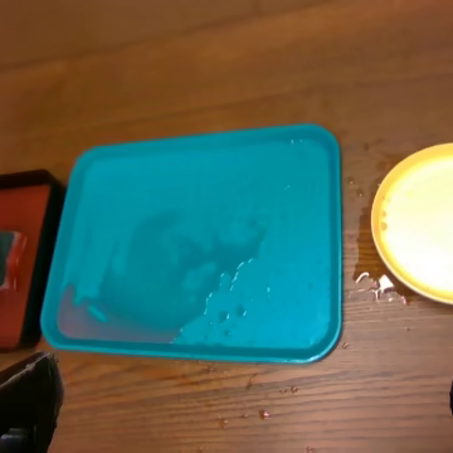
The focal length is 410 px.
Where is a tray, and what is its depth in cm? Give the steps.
Position in the image: (185, 189)
Edges: (191, 136), (191, 357)
Size in the image = 357 - 136 = 221 px
Physical size: about 30.7 cm
Distance = focal length * physical size / size in the image = 410 * 30.7 / 221 = 57.0 cm
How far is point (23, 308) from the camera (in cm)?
59.0
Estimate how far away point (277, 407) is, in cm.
45.3
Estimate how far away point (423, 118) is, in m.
0.51
